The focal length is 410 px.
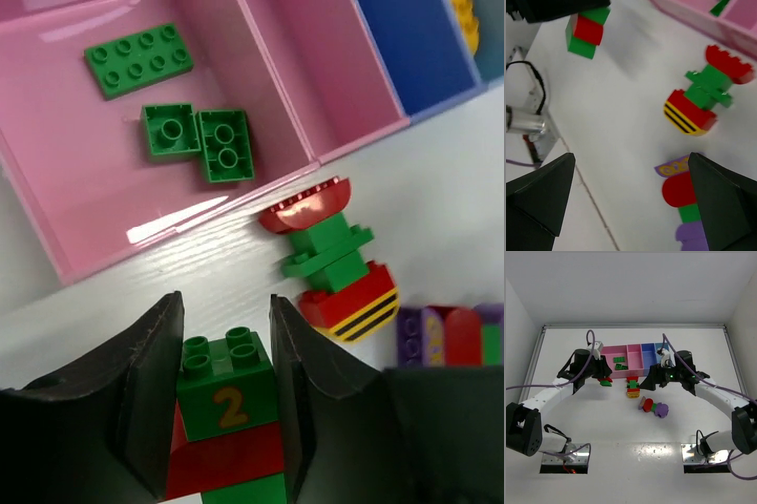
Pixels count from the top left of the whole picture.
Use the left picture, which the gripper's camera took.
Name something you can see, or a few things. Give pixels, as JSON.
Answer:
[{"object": "yellow brick", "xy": [467, 22]}]

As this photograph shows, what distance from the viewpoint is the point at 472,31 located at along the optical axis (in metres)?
0.33

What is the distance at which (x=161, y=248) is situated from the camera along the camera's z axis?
0.27 metres

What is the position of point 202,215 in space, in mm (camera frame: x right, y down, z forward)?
(-26, -19, 215)

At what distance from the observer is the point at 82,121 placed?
258 millimetres

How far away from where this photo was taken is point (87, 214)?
0.26 metres

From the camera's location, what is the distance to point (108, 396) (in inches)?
2.61

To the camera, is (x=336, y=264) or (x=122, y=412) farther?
(x=336, y=264)

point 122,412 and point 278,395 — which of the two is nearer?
point 122,412

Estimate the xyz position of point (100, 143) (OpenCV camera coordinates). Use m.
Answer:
(-0.097, -0.069, 0.260)

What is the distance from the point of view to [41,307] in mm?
245

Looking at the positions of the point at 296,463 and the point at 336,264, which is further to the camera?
the point at 336,264

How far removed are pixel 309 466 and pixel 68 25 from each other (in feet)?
0.95

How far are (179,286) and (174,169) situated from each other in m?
0.08

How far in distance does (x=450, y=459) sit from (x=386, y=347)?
31.8cm

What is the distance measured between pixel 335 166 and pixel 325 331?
12.9 centimetres

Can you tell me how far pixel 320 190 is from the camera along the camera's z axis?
0.28 metres

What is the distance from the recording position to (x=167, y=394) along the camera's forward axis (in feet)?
0.38
